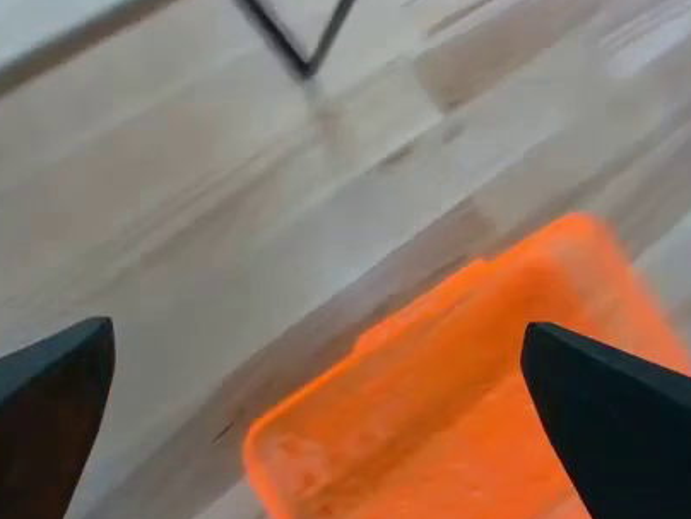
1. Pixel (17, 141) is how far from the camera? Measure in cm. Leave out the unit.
25.3
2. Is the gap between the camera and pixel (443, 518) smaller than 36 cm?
Yes.
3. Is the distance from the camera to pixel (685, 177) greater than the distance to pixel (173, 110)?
Yes.
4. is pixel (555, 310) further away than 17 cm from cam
Yes.
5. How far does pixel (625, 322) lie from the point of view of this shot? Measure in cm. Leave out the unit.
33.1
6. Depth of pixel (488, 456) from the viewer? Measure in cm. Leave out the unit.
29.2
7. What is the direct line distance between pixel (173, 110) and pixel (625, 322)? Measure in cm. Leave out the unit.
27.5
